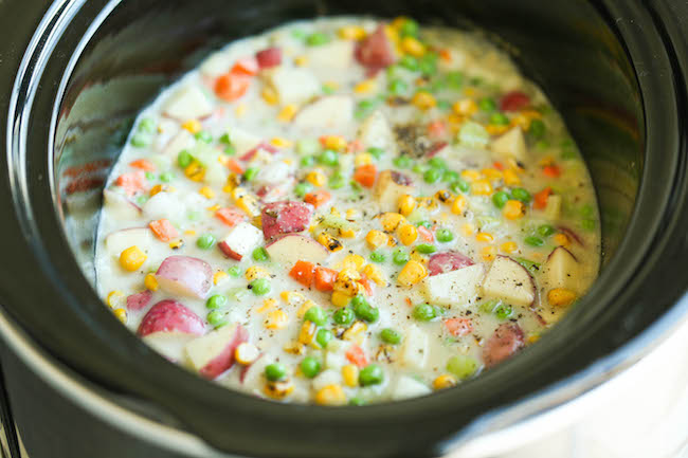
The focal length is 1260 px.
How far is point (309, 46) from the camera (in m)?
0.644
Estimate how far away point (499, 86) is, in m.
0.626
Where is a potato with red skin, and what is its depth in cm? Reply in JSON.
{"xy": [170, 319], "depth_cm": 49.7}
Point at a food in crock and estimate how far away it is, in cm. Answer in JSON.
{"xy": [346, 213], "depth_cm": 55.4}
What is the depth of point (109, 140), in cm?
57.3
